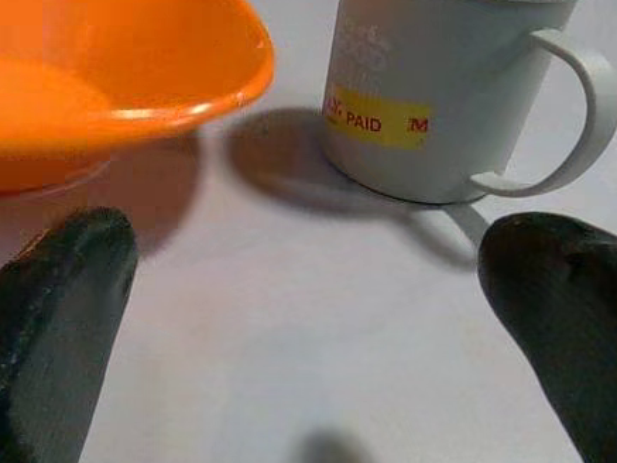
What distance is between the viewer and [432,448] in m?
0.133

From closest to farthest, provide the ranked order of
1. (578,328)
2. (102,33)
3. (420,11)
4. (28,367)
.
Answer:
(28,367) < (578,328) < (420,11) < (102,33)

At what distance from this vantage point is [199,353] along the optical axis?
144 mm

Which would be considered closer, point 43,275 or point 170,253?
point 43,275

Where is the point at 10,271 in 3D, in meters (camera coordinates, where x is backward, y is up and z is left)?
(-0.071, -0.005, 0.038)

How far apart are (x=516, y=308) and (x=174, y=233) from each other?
0.113 m

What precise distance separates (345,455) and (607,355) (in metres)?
0.069

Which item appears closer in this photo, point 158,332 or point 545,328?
point 545,328

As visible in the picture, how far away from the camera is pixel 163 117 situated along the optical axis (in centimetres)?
13.7

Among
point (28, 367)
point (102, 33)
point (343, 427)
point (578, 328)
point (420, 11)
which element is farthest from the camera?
point (102, 33)

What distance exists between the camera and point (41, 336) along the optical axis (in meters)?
0.064

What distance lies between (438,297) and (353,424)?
5.3 cm

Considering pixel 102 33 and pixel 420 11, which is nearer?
pixel 420 11

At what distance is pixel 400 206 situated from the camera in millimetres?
208

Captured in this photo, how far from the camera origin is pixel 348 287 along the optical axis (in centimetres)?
17.1

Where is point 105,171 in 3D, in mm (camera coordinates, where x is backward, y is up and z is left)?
(-200, 22, 73)

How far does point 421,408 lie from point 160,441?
0.062m

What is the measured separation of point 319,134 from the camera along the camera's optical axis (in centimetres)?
24.2

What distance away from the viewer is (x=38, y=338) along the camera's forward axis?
0.208 ft

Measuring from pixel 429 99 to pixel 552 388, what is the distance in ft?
0.372

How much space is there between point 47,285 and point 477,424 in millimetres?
108

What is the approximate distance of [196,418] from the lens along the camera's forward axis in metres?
0.130

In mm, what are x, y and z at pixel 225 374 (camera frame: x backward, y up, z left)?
(-140, -35, 20)
